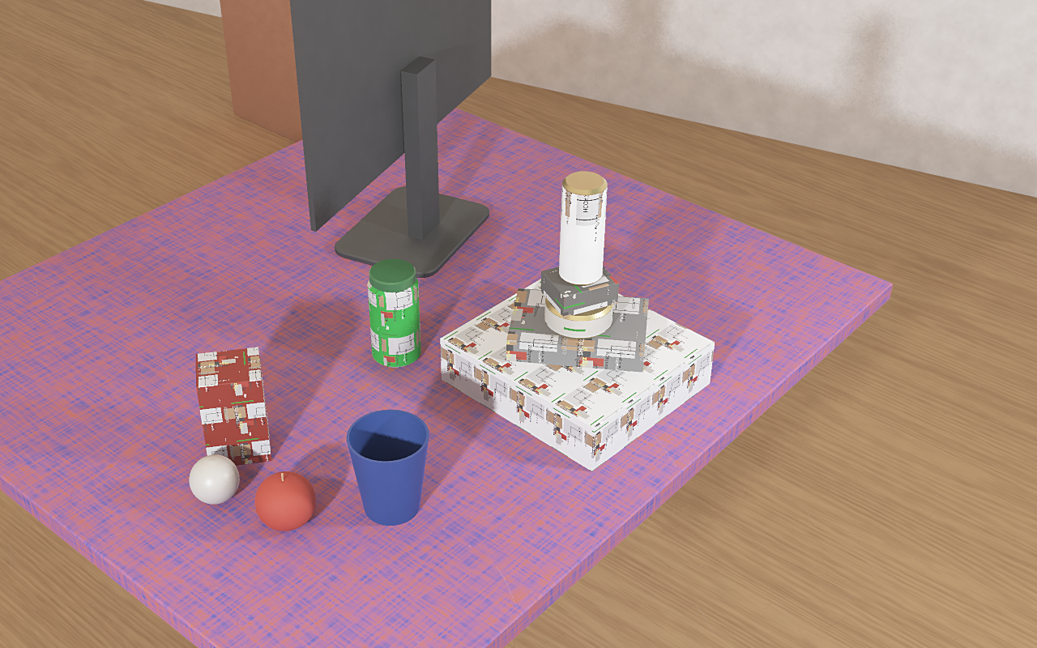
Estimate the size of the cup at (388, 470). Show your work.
True span ≈ 13.0 cm
Edge pixels: (388, 410), (388, 525)
Span in pixels = 525 - 410 = 115 px
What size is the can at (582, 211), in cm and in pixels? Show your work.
True span ≈ 14.0 cm
Edge pixels: (579, 285), (585, 171)
Span in pixels = √((585 - 579)² + (285 - 171)²) = 114 px
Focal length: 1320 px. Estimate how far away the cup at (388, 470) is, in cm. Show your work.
Depth = focal length × true span / span in pixels = 1320 × 13.0 / 115 = 149.2 cm
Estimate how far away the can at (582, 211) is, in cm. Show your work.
Depth = focal length × true span / span in pixels = 1320 × 14.0 / 114 = 162.1 cm
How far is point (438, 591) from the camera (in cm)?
142.7
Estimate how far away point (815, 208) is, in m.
3.61
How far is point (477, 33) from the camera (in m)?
2.05
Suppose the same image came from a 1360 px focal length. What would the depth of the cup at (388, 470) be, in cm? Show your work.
Depth = focal length × true span / span in pixels = 1360 × 13.0 / 115 = 153.7 cm
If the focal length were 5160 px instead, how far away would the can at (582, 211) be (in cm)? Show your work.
Depth = focal length × true span / span in pixels = 5160 × 14.0 / 114 = 633.7 cm
